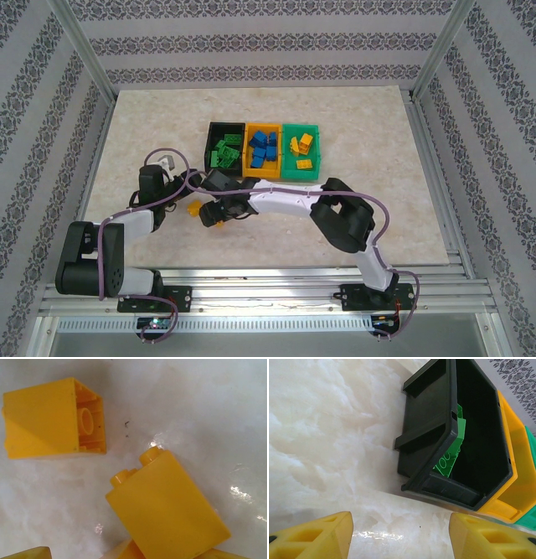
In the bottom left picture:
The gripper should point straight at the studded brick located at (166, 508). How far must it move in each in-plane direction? Shift 1.6 cm to the right and 2.5 cm up.
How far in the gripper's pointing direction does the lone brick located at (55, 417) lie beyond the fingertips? It's 2.8 cm.
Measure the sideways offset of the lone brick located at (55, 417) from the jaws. That's 2.9 cm to the left.
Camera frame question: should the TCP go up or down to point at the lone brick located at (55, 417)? The gripper should go up.
